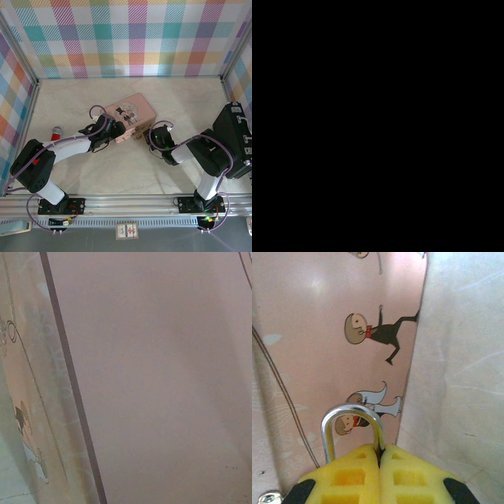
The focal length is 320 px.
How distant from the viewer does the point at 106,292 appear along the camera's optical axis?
70 mm

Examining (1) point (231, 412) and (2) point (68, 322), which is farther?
(1) point (231, 412)

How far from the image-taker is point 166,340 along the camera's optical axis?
0.078m

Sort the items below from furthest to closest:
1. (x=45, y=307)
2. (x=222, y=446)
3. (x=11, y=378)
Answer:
(x=11, y=378) → (x=222, y=446) → (x=45, y=307)

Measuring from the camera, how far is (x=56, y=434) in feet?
0.260

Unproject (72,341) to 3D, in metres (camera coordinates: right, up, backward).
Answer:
(-0.011, 0.008, -0.066)

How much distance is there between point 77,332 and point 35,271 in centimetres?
1.5

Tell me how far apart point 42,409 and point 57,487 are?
2.7cm

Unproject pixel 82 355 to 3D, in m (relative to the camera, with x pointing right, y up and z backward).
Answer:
(-0.009, 0.005, -0.067)

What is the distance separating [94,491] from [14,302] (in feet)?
0.176

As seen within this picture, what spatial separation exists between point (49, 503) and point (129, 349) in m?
0.080

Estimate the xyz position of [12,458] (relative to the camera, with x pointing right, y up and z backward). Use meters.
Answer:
(-0.049, -0.035, -0.140)

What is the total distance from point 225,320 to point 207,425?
0.029 m

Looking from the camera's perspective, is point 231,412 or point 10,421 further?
point 10,421

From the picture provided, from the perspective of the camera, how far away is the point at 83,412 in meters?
0.067

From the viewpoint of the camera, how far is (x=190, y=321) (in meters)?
0.081

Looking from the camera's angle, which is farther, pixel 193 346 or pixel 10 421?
pixel 10 421

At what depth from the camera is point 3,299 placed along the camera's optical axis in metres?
0.101

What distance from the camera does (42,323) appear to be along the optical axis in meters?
0.066

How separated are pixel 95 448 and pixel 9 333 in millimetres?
58

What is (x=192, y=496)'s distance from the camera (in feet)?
0.261

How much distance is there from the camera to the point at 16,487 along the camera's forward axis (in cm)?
14.0

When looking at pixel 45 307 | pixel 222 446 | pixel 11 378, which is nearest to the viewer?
pixel 45 307
